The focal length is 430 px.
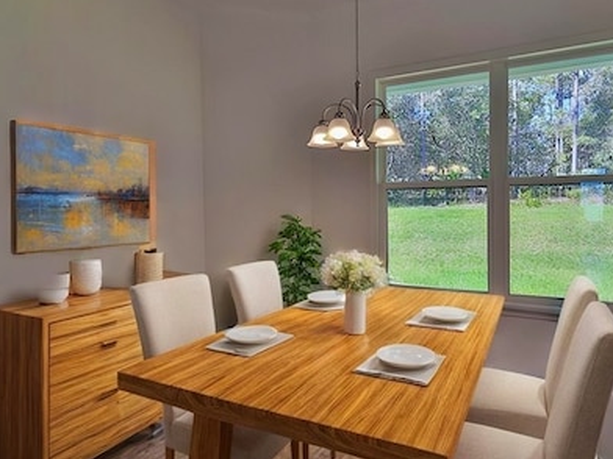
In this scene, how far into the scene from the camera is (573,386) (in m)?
1.14

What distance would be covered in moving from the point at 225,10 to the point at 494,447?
3.50 m

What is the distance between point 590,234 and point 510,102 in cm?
99

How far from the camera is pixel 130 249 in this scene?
293 centimetres

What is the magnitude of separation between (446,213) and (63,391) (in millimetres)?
2534

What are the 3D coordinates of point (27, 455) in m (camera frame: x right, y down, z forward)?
(-1.30, 1.05, 2.07)

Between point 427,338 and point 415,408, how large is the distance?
65 centimetres

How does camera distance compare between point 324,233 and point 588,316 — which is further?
point 324,233

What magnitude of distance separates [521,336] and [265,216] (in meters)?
2.06

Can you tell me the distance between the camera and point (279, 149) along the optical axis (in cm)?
348

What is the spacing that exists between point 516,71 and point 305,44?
5.29ft

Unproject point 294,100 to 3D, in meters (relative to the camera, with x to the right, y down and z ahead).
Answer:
(-0.09, -1.05, 3.45)

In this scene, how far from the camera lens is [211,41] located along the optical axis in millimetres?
3513

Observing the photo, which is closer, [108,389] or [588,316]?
[588,316]

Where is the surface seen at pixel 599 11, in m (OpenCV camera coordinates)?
(1.76, -1.31, 2.47)

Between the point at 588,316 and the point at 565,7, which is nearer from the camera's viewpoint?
the point at 588,316

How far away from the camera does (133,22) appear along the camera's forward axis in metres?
2.92

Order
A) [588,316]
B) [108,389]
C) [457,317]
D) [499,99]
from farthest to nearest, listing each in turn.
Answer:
[499,99], [108,389], [457,317], [588,316]

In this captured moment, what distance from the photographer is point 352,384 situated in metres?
1.31

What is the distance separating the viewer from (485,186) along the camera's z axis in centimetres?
289

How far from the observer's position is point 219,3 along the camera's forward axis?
344 cm

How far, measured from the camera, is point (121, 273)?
288 cm

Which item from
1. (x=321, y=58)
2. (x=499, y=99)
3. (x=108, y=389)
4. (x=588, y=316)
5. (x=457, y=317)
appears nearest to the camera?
(x=588, y=316)
